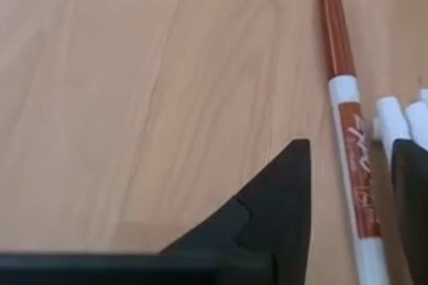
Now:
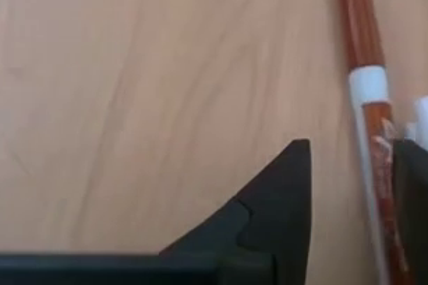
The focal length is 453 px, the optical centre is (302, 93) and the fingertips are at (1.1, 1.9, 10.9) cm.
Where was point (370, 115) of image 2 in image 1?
[344, 112]
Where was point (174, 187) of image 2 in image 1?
[197, 172]
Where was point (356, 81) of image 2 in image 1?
[334, 87]
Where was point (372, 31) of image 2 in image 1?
[346, 49]
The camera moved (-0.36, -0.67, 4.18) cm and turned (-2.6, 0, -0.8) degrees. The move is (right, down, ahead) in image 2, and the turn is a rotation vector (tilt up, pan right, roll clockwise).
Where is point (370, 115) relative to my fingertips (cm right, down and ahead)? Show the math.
Same point in image 1: (344, 112)
Lens distortion: small
Corrected for the turn = (344, 112) rotated by (2.6, 0, 0.8) degrees = (344, 92)
Disparity in x = 344 − 370 = -26 px
Pixels from centre = 344 − 302 = 42 px
Depth = (focal length × move right − pixels from centre × move ahead) ÷ disparity = (453 × (-0.36) − 42 × 4.18) ÷ (-26) = (-163.08 − 175.56) ÷ (-26) = -338.64 ÷ (-26) = 13.0 cm
Right of the camera = (x − centre x) × depth ÷ focal length = (370 − 302) × 13.0 ÷ 453 = 2.0 cm
Down from the camera = (y − centre y) × depth ÷ focal length = (115 − 93) × 13.0 ÷ 453 = 0.6 cm
Offset = (right, down, depth) − fingertips = (2.0, 0.6, 13.0) − (1.1, 1.9, 10.9) = (0.9, -1.3, 2.1) cm
Would closing now pinch that exact spot? no
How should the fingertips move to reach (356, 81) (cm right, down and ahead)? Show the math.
Same point in image 1: (334, 87)
Lens distortion: small
Corrected for the turn = (334, 87) rotated by (2.6, 0, 0.8) degrees = (334, 67)
Disparity in x = 334 − 356 = -22 px
Pixels from centre = 334 − 302 = 32 px
Depth = (focal length × move right − pixels from centre × move ahead) ÷ disparity = (453 × (-0.36) − 32 × 4.18) ÷ (-22) = (-163.08 − 133.76) ÷ (-22) = -296.84 ÷ (-22) = 13.5 cm
Right of the camera = (x − centre x) × depth ÷ focal length = (356 − 302) × 13.5 ÷ 453 = 1.6 cm
Down from the camera = (y − centre y) × depth ÷ focal length = (81 − 93) × 13.5 ÷ 453 = -0.4 cm
Offset = (right, down, depth) − fingertips = (1.6, -0.4, 13.5) − (1.1, 1.9, 10.9) = (0.5, -2.3, 2.6) cm
Would closing now pinch that exact spot? no
